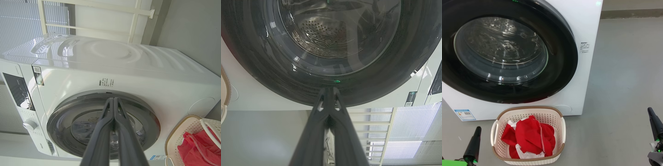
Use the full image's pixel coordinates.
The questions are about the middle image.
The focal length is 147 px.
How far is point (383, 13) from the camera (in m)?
0.354
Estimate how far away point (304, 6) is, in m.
0.373
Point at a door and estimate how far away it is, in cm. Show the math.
Position in the image: (235, 37)
Endpoints: (221, 34), (438, 34)
Size in the image = 438 - 221 = 217 px
Real size ≈ 49.8 cm
Distance = focal length * real size / size in the image = 147 * 49.8 / 217 = 33.7 cm
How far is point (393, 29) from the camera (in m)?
0.353
